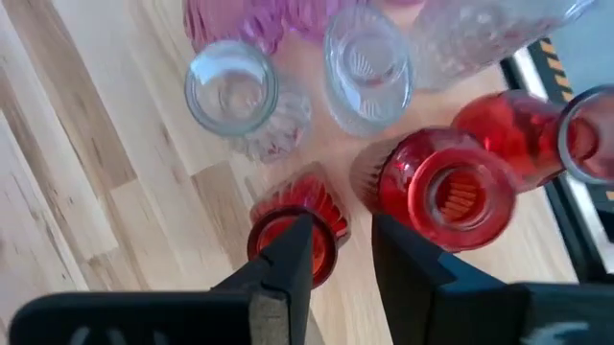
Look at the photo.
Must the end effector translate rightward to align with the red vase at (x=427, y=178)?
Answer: yes
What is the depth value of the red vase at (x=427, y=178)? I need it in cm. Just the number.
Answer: 10.6
